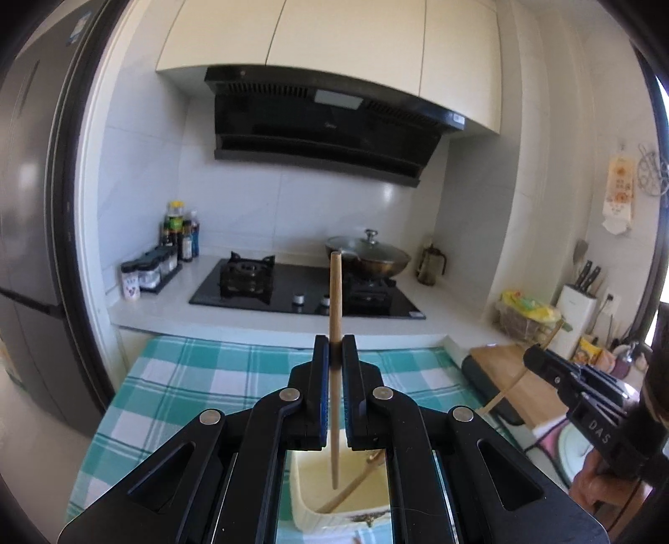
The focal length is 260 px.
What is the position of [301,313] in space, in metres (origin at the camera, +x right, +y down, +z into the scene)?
(-0.087, 0.102, 0.731)

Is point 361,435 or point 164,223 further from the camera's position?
point 164,223

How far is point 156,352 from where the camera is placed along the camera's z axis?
51.2 cm

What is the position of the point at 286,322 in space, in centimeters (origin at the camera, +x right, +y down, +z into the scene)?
(-12.1, 12.0, 67.1)

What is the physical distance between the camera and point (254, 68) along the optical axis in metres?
0.56

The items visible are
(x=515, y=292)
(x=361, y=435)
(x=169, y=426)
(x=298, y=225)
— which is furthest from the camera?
(x=298, y=225)

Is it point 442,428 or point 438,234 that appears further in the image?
point 438,234

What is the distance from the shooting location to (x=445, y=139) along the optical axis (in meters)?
1.07

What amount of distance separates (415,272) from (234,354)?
0.99m

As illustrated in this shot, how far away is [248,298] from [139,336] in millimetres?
361

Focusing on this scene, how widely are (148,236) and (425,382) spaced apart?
1.01 m

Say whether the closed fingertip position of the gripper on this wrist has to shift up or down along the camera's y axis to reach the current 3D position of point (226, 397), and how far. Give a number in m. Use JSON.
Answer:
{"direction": "down", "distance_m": 0.210}

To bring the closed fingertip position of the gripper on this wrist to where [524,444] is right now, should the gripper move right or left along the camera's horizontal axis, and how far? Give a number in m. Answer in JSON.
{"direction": "right", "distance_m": 0.411}

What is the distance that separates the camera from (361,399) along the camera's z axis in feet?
0.26

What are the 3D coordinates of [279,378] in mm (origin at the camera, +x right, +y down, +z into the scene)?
(-119, 229, 544)

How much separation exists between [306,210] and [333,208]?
12.1 centimetres

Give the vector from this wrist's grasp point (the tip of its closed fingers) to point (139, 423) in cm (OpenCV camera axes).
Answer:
(-35.6, 23.6, 19.1)

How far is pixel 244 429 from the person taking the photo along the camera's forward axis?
68 millimetres

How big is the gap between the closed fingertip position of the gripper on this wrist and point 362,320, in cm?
63.4

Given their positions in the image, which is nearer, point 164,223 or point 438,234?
point 164,223

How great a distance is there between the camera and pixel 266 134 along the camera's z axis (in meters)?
0.83

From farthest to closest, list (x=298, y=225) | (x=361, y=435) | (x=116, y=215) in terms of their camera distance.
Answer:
(x=298, y=225) > (x=116, y=215) > (x=361, y=435)

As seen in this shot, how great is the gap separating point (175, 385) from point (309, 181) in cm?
92.1

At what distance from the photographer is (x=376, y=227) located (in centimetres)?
118.0

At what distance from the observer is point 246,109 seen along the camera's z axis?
2.431ft

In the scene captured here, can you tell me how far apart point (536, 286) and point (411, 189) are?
2.353ft

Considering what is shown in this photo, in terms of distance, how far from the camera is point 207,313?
0.64m
